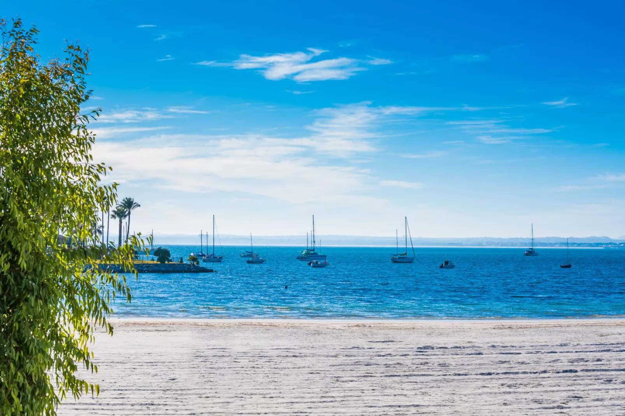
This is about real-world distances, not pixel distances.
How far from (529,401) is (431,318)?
75.0 feet

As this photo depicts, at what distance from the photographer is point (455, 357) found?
15891 mm

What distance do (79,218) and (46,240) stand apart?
447mm

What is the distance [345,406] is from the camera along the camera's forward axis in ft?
35.9

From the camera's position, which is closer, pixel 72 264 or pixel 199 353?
pixel 72 264

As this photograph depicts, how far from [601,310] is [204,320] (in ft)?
108

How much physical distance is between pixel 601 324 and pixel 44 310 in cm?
2847

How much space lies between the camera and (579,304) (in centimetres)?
4831

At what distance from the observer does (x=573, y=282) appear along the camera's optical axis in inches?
3091

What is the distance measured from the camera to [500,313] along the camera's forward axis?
39562 mm

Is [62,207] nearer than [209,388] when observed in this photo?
Yes

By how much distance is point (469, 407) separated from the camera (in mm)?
10984

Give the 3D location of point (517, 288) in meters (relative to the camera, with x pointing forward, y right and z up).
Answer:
(66.56, 26.60, -10.41)

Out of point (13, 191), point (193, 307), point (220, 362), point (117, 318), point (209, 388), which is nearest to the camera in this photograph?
point (13, 191)

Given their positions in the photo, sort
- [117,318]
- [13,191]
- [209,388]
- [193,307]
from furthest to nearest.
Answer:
[193,307] > [117,318] > [209,388] > [13,191]

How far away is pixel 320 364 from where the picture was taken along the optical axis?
14.7 meters

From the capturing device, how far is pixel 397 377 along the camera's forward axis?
1334cm

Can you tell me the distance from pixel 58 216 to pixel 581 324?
27.7m

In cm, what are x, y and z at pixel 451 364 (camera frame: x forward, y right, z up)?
(1488, 403, -454)

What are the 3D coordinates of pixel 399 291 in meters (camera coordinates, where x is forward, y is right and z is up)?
(61.38, 10.35, -9.97)

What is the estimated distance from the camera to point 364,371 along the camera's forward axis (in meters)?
13.9

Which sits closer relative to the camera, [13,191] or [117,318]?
[13,191]

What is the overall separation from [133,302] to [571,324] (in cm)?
3474
